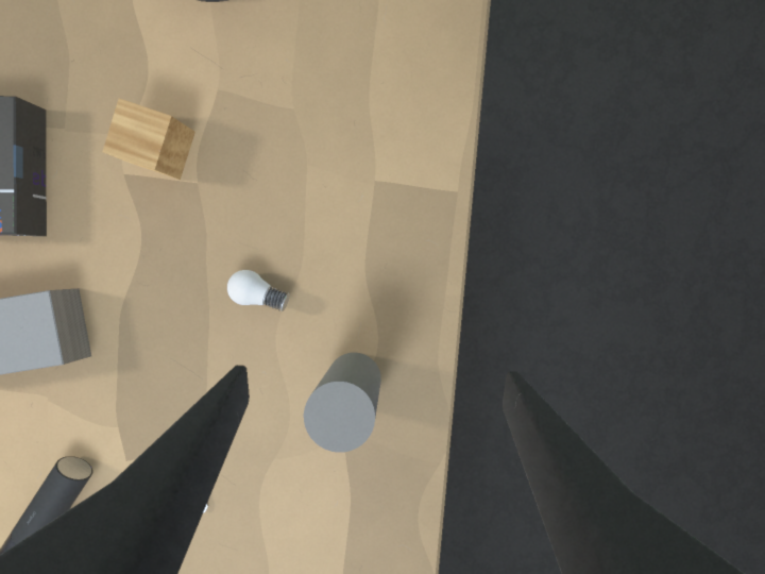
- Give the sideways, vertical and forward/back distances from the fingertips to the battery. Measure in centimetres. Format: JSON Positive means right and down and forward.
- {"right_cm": -19.0, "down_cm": 15.2, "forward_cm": 11.2}
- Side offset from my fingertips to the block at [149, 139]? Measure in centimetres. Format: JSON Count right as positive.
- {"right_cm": -12.4}
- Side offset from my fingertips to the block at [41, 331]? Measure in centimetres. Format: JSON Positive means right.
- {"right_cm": -18.9}
